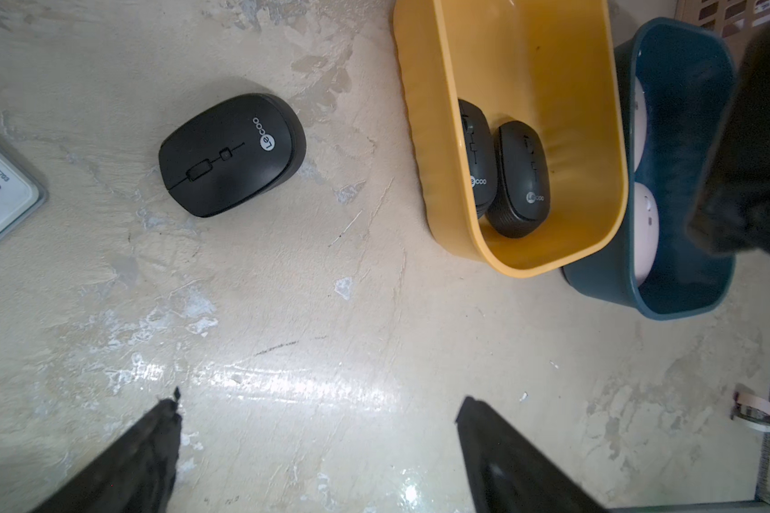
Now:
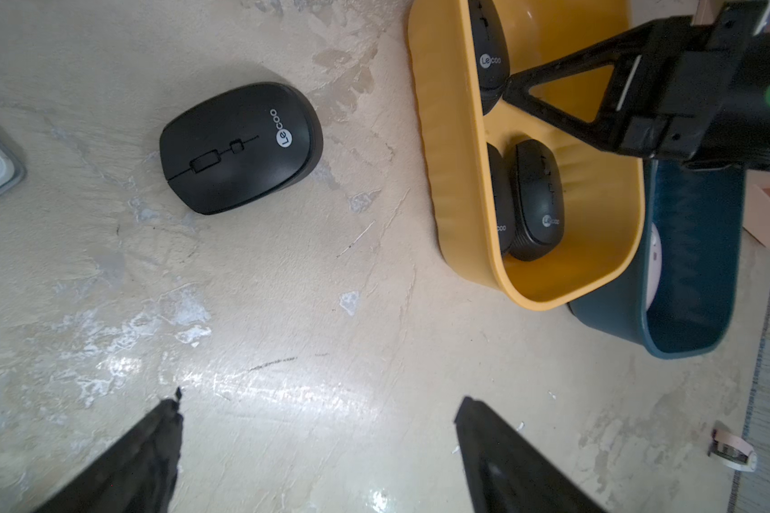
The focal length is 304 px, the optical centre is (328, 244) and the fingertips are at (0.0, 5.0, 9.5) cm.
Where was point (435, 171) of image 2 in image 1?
[420, 151]
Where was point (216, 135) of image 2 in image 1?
[206, 146]
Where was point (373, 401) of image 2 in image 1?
[373, 378]
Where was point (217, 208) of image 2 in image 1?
[213, 211]
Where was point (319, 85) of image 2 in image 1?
[300, 90]
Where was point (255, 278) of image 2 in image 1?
[254, 271]
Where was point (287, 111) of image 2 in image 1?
[268, 118]
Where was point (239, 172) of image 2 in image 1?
[230, 177]
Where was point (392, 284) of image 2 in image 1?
[384, 268]
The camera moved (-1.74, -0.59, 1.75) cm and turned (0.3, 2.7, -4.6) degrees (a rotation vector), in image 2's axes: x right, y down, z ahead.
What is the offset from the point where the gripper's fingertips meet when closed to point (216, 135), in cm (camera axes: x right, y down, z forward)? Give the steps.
Match in image 1: (206, 146)
Lens distortion: small
Without the rotation = (206, 146) rotated by (-0.3, -2.7, 4.6) degrees = (198, 136)
Parallax in x = 198 − 216 = -18 px
Pixels from centre = 198 − 328 = -130 px
Depth = (focal length × move right − pixels from centre × move ahead) / parallax = (304 × (-1.74) − (-130) × 1.75) / (-18) = (-528.96 − (-227.5)) / (-18) = -301.46 / (-18) = 16.7 cm
Right of the camera ≈ -6.1 cm
Down from the camera ≈ -5.6 cm
Offset = (right, down, depth) − fingertips = (-6.1, -5.6, 16.7) − (0.0, 5.0, 9.5) = (-6.1, -10.6, 7.2) cm
Is that point where the fingertips would close? no
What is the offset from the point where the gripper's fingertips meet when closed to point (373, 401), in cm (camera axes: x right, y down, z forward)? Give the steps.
Match in image 1: (373, 378)
Lens distortion: small
Without the rotation = (373, 378) rotated by (-0.3, -2.7, 4.6) degrees = (348, 382)
Parallax in x = 348 − 373 = -25 px
Pixels from centre = 348 − 328 = 20 px
Depth = (focal length × move right − pixels from centre × move ahead) / parallax = (304 × (-1.74) − 20 × 1.75) / (-25) = (-528.96 − 35) / (-25) = -563.96 / (-25) = 22.6 cm
Right of the camera ≈ 3.4 cm
Down from the camera ≈ 11.0 cm
Offset = (right, down, depth) − fingertips = (3.4, 11.0, 22.6) − (0.0, 5.0, 9.5) = (3.4, 6.0, 13.1) cm
Is that point where the fingertips would close? no
